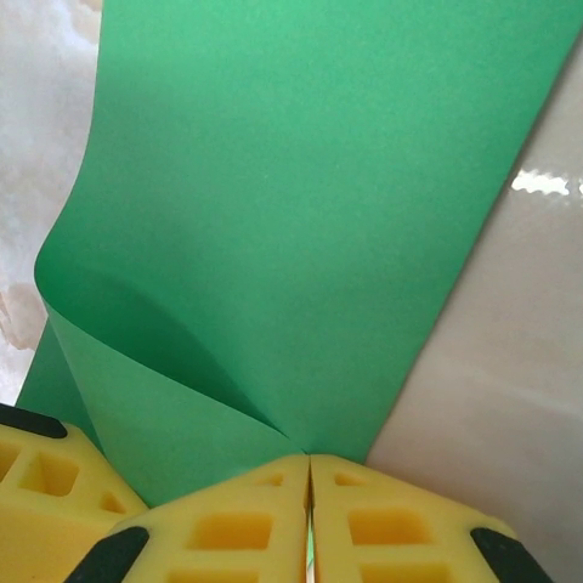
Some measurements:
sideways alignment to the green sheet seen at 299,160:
left: 2 millimetres
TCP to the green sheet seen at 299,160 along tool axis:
14 millimetres
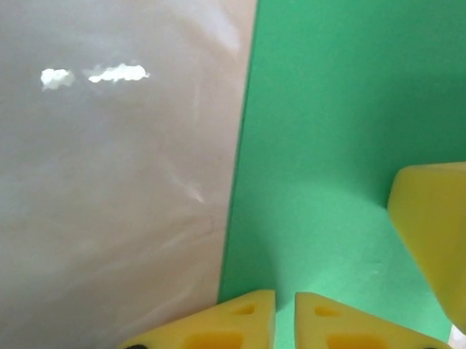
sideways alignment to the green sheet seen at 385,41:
right: 25 millimetres
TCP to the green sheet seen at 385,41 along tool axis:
29 millimetres
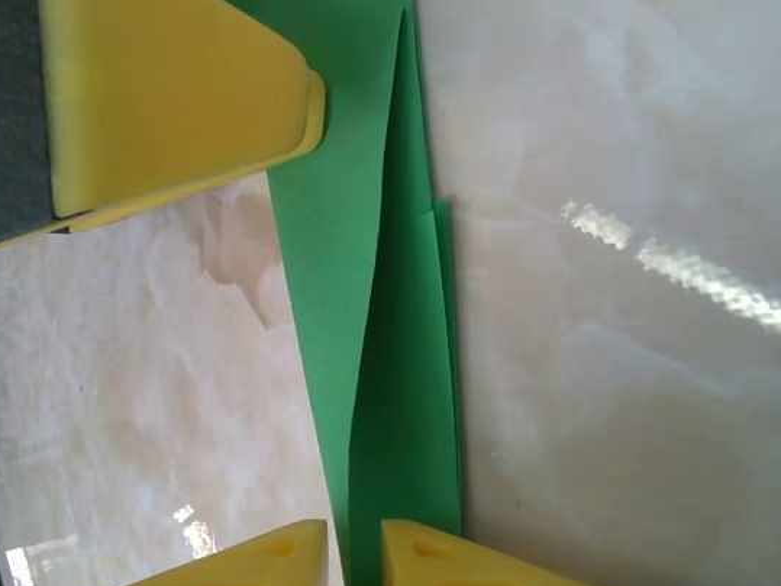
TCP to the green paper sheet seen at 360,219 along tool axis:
34 millimetres
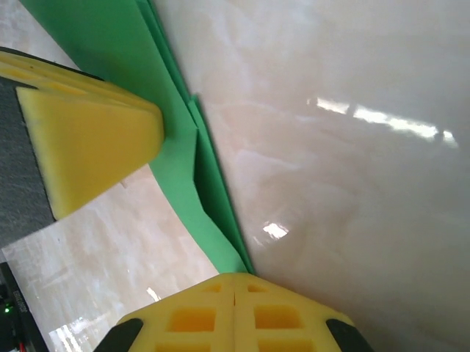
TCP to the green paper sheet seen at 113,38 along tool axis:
56 millimetres
